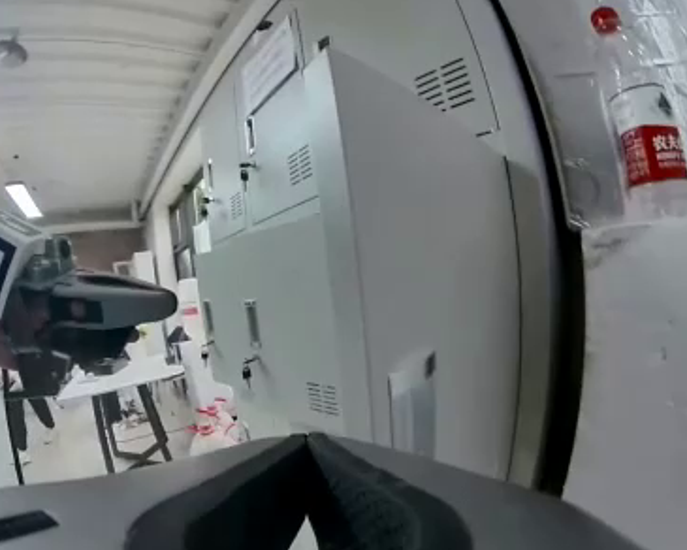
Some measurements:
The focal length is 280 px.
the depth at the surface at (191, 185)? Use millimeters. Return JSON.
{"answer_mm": 3254}
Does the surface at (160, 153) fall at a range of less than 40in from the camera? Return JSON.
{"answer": false}
